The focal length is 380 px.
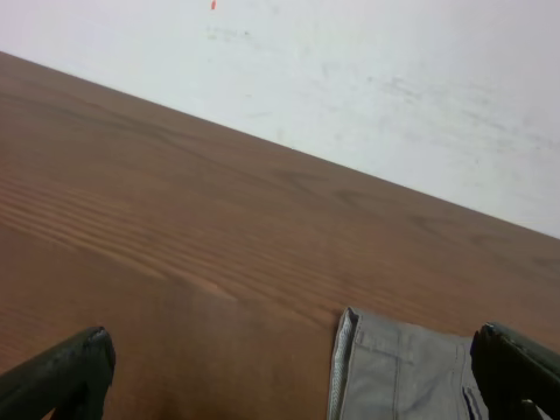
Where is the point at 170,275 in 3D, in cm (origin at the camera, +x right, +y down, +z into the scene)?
(-9.1, 5.5, 32.1)

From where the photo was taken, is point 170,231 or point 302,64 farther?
point 302,64

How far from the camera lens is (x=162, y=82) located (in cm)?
58.0

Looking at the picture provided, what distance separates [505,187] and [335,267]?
0.368 meters

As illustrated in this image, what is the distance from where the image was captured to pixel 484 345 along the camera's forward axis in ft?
0.284

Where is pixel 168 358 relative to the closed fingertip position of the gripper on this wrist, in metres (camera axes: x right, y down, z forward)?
(-0.079, 0.068, 0.166)

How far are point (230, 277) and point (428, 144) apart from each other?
0.387 metres

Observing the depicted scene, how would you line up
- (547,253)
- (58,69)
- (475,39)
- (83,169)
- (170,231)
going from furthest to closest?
(58,69), (547,253), (475,39), (83,169), (170,231)

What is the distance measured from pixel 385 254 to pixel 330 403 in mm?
209

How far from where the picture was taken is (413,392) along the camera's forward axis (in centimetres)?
29.0

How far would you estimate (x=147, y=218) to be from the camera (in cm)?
37.4

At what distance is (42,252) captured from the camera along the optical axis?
30.4cm

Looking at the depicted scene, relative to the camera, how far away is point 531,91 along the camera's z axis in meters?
0.508

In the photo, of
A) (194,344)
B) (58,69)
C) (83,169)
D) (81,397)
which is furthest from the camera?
(58,69)

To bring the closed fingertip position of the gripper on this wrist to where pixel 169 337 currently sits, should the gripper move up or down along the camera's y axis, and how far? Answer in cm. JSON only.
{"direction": "down", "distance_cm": 5.8}

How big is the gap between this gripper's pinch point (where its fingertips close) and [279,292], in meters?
0.248

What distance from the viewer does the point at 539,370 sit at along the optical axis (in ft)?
0.222

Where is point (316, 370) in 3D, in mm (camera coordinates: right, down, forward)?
(28, 121, 284)

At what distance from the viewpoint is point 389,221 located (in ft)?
1.646

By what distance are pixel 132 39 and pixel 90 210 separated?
31.7cm

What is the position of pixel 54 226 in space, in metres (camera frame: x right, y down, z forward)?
(-0.194, 0.015, 0.331)

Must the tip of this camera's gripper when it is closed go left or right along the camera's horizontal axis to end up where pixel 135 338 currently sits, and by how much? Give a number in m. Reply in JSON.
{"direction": "left", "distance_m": 0.103}

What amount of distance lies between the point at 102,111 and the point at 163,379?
411mm

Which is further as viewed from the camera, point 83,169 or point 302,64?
point 302,64

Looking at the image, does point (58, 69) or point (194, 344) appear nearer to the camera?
point (194, 344)

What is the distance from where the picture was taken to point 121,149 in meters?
0.462

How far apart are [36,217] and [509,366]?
36.5 cm
